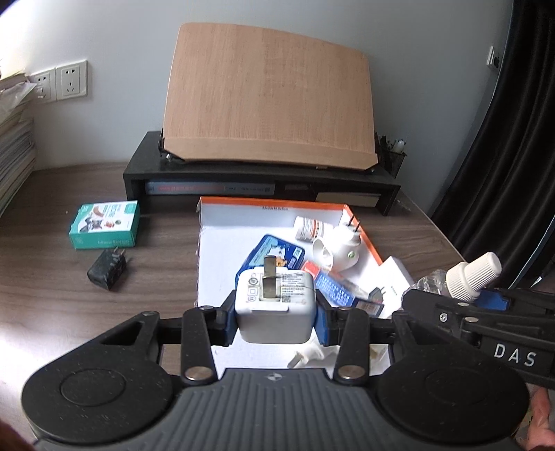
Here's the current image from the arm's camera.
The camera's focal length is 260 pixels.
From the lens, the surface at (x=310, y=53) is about 40.4 cm away.
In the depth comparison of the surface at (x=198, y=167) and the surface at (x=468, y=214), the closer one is the surface at (x=198, y=167).
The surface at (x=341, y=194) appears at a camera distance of 47.7 cm.
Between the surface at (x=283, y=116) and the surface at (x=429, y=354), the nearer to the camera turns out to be the surface at (x=429, y=354).
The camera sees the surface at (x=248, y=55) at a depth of 37.5 cm.
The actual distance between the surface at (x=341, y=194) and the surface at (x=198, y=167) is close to 26.4 cm.
